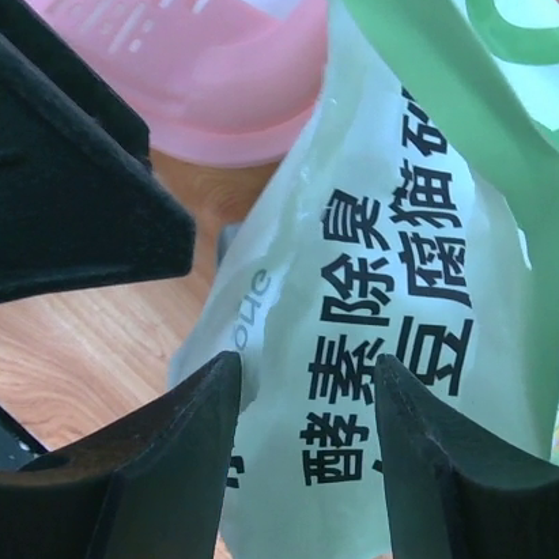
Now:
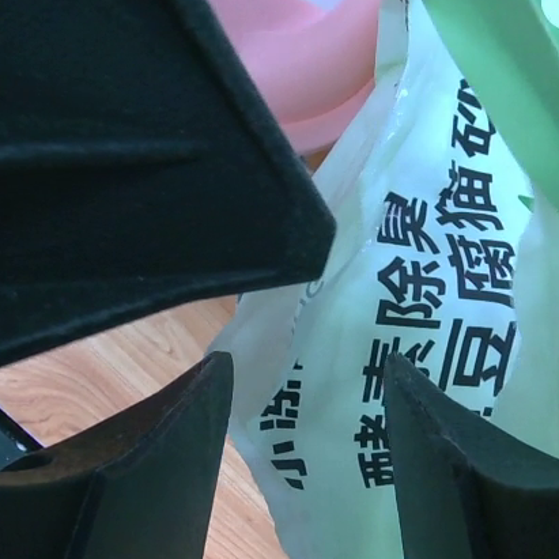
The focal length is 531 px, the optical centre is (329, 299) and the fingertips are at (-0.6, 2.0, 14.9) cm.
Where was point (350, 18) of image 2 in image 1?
[301, 27]
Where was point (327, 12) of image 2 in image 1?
[280, 23]
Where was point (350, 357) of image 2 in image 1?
[294, 354]
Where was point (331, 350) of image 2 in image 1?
[274, 346]
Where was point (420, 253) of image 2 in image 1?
[369, 250]
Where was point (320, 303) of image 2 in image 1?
[264, 300]
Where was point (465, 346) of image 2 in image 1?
[418, 344]
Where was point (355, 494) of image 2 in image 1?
[295, 492]
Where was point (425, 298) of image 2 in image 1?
[372, 295]
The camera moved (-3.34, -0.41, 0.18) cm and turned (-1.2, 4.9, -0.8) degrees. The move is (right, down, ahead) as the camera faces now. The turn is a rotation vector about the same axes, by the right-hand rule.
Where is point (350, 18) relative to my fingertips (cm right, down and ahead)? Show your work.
Same point in image 1: (301, 27)
Lens distortion: small
With the camera's turn undone = (301, 27) rotated by (1.2, -4.9, 0.8) degrees = (259, 10)
Parallax in x = 259 - 350 = -91 px
Pixels from centre = 259 - 329 = -70 px
Depth = (focal length × move right - pixels from centre × move ahead) / parallax = (531 × (-3.34) - (-70) × 0.18) / (-91) = (-1773.54 - (-12.6)) / (-91) = -1760.94 / (-91) = 19.4 cm
Right of the camera = (x - centre x) × depth / focal length = (350 - 329) × 19.4 / 531 = 0.8 cm
Down from the camera = (y - centre y) × depth / focal length = (18 - 299) × 19.4 / 531 = -10.3 cm
From the fingertips = (right, down, depth) - fingertips = (0.8, -10.3, 19.4) - (-0.6, 2.0, 14.9) = (1.4, -12.3, 4.5) cm
If I closed now, would that point be between the fingertips? no
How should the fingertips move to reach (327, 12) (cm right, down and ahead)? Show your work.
Same point in image 1: (280, 23)
Lens distortion: small
With the camera's turn undone = (280, 23) rotated by (1.2, -4.9, 0.8) degrees = (237, 4)
Parallax in x = 237 - 327 = -90 px
Pixels from centre = 237 - 329 = -92 px
Depth = (focal length × move right - pixels from centre × move ahead) / parallax = (531 × (-3.34) - (-92) × 0.18) / (-90) = (-1773.54 - (-16.56)) / (-90) = -1756.98 / (-90) = 19.5 cm
Right of the camera = (x - centre x) × depth / focal length = (327 - 329) × 19.5 / 531 = -0.1 cm
Down from the camera = (y - centre y) × depth / focal length = (12 - 299) × 19.5 / 531 = -10.5 cm
From the fingertips = (right, down, depth) - fingertips = (-0.1, -10.5, 19.5) - (-0.6, 2.0, 14.9) = (0.5, -12.5, 4.6) cm
If I closed now, would that point be between the fingertips? no
